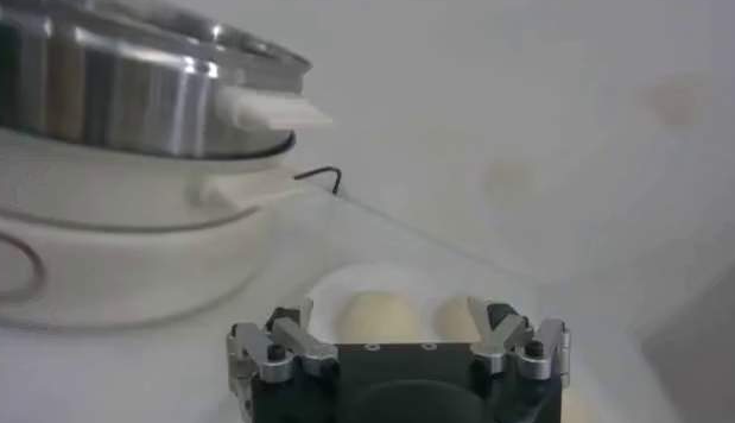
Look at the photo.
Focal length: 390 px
the spot at pixel x=464, y=152 observed depth ... 57.4 centimeters
closer one (the spot at pixel x=302, y=25, the spot at pixel x=552, y=195) ... the spot at pixel x=552, y=195
the spot at pixel x=552, y=195–the spot at pixel x=722, y=327 distance ... 25.0 centimeters
the spot at pixel x=431, y=137 depth from viewpoint ... 59.3 centimeters
distance from camera to the spot at pixel x=722, y=327 ... 46.1 centimeters
line length the spot at pixel x=302, y=25 to the spot at pixel x=390, y=132 ... 25.4 centimeters
the spot at pixel x=390, y=132 depth value ... 62.4 centimeters
real distance the spot at pixel x=431, y=137 to the spot at pixel x=464, y=152 ... 5.6 centimeters
